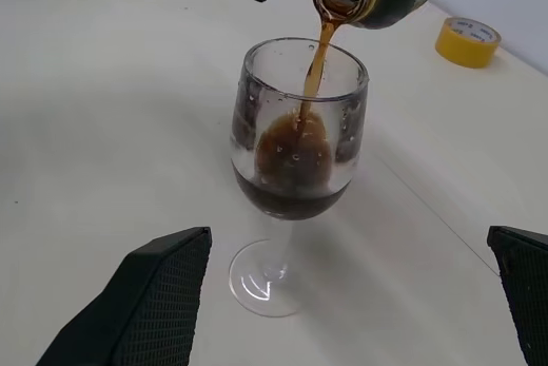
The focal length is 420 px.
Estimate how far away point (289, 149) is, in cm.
18.9
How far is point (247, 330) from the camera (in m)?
0.288
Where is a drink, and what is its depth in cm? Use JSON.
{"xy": [315, 66], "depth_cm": 20.7}
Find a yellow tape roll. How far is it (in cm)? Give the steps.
Position in the image: (471, 41)
Edge pixels: (439, 31), (495, 54)
Apparent size = √((495 - 439)² + (54 - 31)²) = 61 px
True size ≈ 8.7 cm
Depth = focal length · true size / apparent size = 420 · 8.7 / 61 = 59.9 cm
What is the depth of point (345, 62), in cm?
20.3
